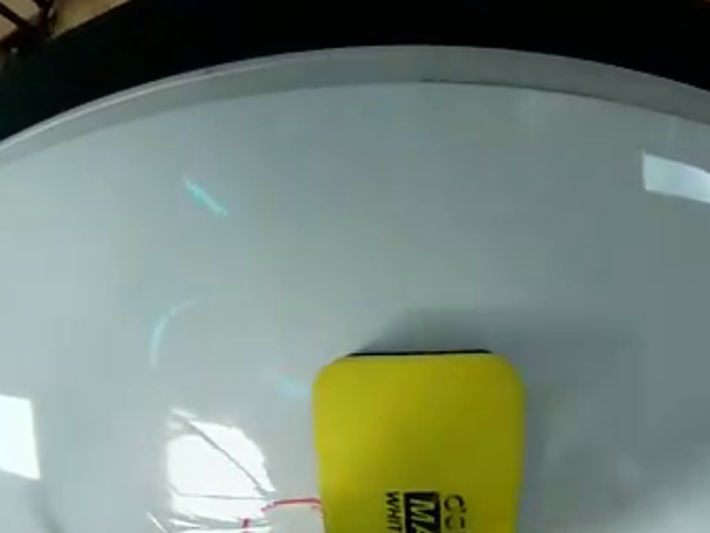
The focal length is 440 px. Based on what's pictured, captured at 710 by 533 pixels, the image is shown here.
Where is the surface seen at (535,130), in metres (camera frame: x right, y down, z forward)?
(0.054, -0.045, 0.126)

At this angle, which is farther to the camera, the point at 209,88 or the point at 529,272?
the point at 209,88

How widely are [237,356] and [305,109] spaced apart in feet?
0.268

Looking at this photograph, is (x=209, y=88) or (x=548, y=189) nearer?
(x=548, y=189)

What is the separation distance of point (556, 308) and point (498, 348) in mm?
21

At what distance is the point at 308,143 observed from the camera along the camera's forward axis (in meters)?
0.138

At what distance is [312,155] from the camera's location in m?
0.137

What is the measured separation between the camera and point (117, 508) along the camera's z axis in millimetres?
132

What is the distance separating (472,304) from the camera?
0.122 metres

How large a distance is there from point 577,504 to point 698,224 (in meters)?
0.101

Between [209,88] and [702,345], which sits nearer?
[702,345]

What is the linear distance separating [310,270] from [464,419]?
6.7 cm

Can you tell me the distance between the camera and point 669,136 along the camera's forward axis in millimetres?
119

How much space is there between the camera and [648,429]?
0.348 ft

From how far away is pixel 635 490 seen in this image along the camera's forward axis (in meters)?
0.103

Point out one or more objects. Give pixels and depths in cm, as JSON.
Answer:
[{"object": "yellow block eraser", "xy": [416, 517], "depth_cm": 8.1}]

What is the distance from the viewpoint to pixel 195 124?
0.148 m

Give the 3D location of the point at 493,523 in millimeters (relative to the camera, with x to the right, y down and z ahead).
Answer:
(29, 54, 78)
